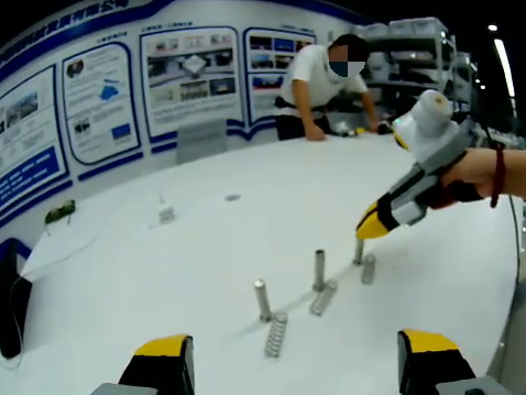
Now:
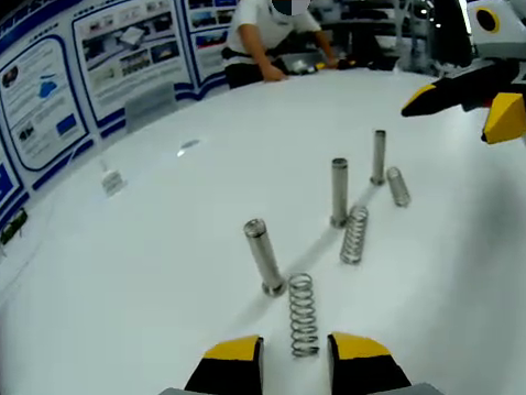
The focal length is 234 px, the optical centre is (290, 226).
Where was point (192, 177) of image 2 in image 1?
[230, 230]
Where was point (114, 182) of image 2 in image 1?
[168, 216]
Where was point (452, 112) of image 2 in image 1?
hidden
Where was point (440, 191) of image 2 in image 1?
[404, 276]
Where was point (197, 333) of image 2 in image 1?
[215, 334]
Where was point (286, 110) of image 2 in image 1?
[315, 181]
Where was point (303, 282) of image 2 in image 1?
[282, 318]
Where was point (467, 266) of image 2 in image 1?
[396, 333]
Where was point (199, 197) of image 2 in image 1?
[233, 248]
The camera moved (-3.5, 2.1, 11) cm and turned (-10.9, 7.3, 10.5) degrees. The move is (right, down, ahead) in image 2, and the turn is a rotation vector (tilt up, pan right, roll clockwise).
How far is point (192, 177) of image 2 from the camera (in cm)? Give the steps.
Same point in image 1: (230, 230)
Lens distortion: too large to triangulate
Estimated depth ~ 30.2 cm
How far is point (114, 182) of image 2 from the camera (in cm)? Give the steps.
Same point in image 1: (168, 216)
Lens distortion: too large to triangulate
Estimated depth ~ 30.6 cm
